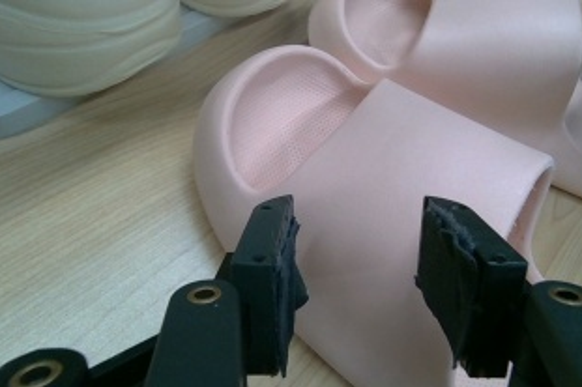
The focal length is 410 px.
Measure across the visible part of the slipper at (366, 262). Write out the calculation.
Actual span ~ 10.7 cm
Endpoints: (322, 356), (440, 107)
Span in pixels = sqrt((440 - 322)**2 + (356 - 107)**2) = 276 px
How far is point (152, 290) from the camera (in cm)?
15.9
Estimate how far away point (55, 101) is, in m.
0.174
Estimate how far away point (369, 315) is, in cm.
13.9
